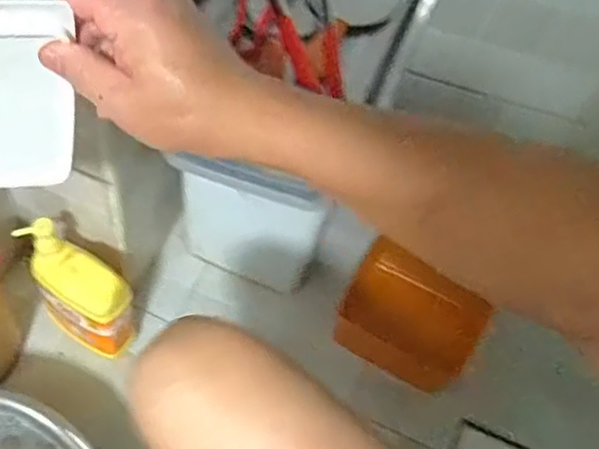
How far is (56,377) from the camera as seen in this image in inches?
37.85

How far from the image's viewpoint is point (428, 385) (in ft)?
3.247

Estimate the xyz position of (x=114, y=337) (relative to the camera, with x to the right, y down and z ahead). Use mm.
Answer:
(-264, 160, 847)

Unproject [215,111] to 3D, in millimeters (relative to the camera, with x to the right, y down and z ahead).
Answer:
(-48, -60, 343)

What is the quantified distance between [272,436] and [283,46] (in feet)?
1.346

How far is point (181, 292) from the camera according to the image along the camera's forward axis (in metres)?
1.036

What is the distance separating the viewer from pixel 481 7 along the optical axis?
2.786 ft

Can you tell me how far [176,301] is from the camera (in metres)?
1.037

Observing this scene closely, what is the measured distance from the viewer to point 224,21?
75.3cm

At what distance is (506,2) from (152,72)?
0.612 metres

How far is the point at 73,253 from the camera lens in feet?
2.584

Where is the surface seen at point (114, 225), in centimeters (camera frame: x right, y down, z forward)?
(-27.0, 0.2, 87.3)

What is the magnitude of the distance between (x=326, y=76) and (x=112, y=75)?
0.327 metres

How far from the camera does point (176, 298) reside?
3.404 ft

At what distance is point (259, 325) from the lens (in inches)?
41.00
